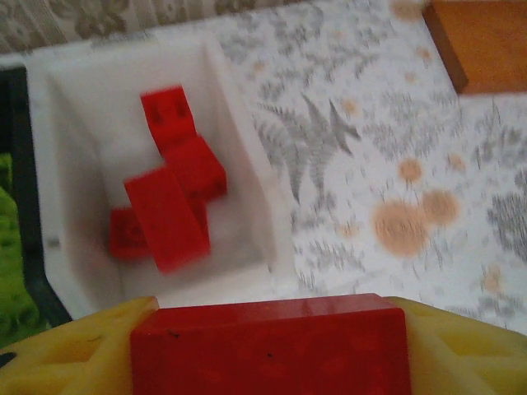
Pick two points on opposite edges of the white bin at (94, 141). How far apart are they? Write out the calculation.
Real span ≈ 12.1 cm
Edges: (39, 186), (268, 162)
Apparent span = √((268 - 39)² + (186 - 162)²) = 230 px
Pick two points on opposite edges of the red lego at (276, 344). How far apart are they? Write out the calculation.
Real span ≈ 6.0 cm
Edges: (131, 344), (406, 344)
Apparent span = 406 - 131 = 275 px
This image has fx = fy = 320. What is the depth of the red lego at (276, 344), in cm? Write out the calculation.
Depth = focal length × real span / apparent span = 320 × 6.0 / 275 = 7.0 cm
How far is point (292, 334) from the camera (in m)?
0.068
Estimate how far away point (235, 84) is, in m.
0.204
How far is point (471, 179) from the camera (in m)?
0.278
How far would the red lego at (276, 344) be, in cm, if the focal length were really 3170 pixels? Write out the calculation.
Depth = focal length × real span / apparent span = 3170 × 6.0 / 275 = 69.2 cm
